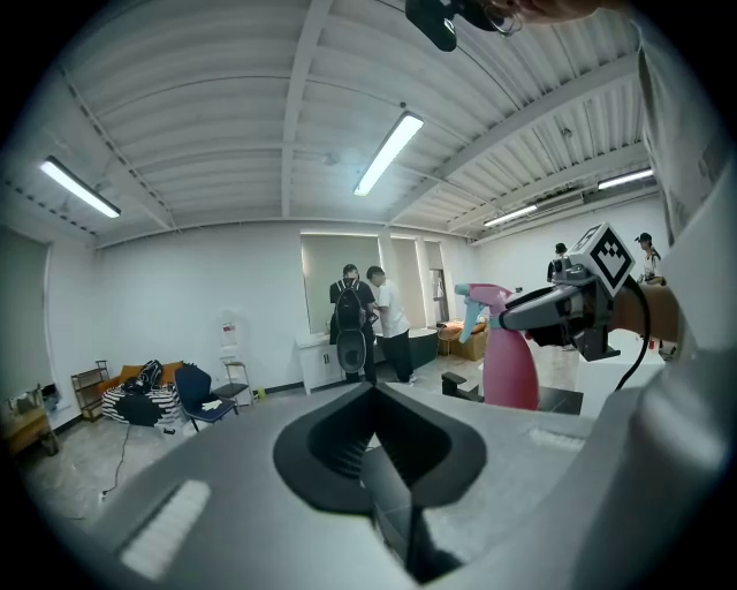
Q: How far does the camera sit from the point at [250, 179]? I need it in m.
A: 1.585 m
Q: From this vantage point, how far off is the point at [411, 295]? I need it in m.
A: 3.572 m
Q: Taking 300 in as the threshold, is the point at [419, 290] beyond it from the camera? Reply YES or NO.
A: NO
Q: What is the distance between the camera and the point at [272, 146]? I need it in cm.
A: 111.9 cm
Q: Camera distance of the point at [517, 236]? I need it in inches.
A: 132.3 in
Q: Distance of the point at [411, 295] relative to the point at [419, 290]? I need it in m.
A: 0.258 m
